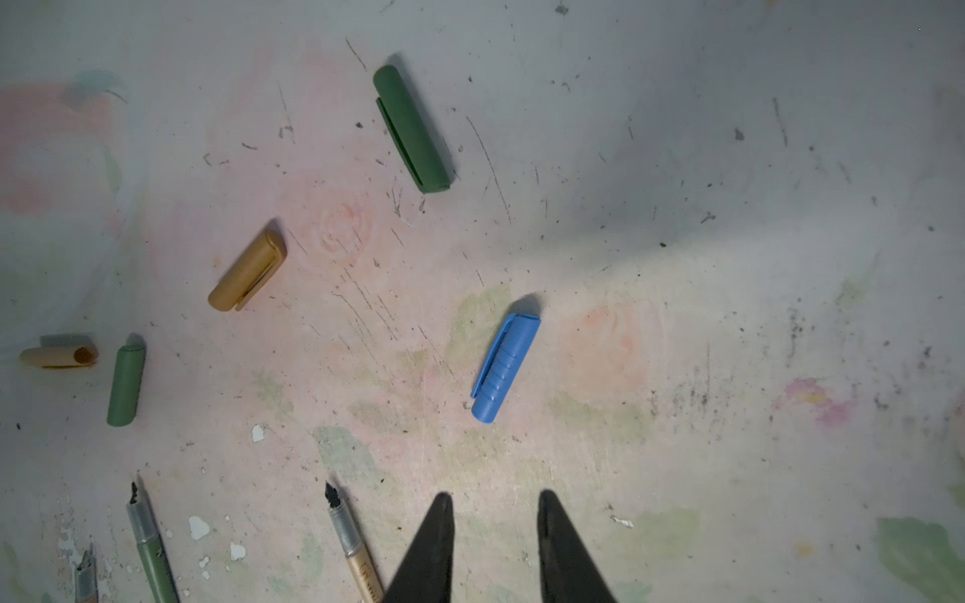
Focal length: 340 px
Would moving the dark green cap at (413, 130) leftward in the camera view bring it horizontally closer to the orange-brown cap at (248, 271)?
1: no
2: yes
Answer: 2
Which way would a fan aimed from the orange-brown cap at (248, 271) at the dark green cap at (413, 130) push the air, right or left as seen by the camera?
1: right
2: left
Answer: 1
